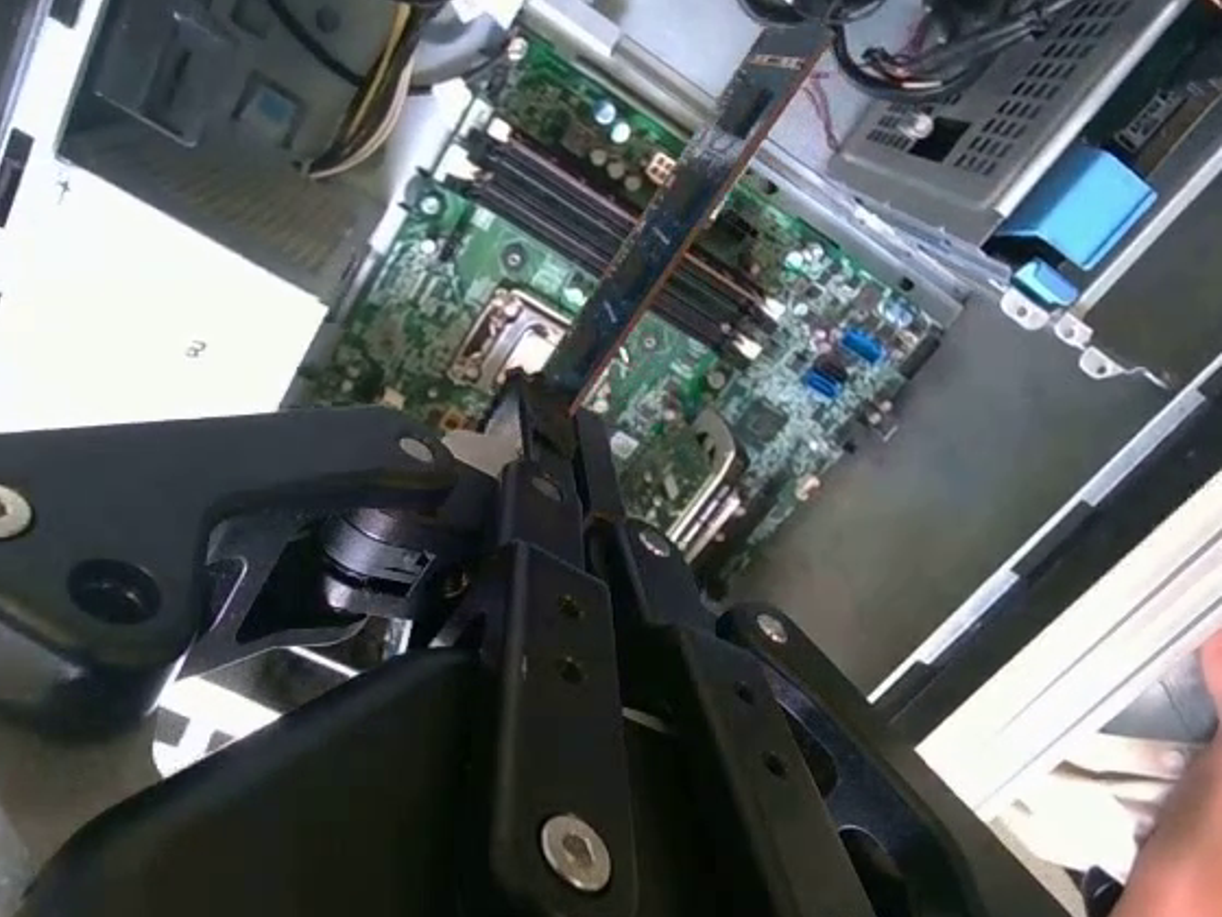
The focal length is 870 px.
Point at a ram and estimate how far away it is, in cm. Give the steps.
Position in the image: (690, 199)
Endpoints: (562, 387), (806, 22)
Size in the image = sqrt((806 - 562)**2 + (387 - 22)**2) = 439 px
True size ~ 7.9 cm
Distance = focal length * true size / size in the image = 870 * 7.9 / 439 = 15.7 cm
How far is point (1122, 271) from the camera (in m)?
0.26
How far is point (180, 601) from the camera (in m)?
0.07
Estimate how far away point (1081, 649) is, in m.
0.29
